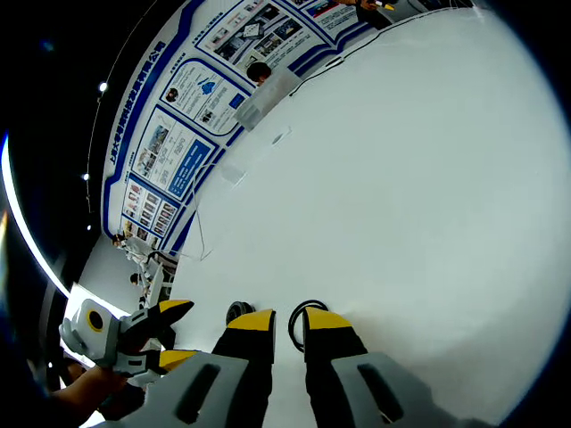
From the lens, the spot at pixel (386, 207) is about 14.4 cm away.
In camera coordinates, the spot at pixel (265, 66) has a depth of 122.8 cm.
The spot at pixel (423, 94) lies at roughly 15.7 cm from the camera.
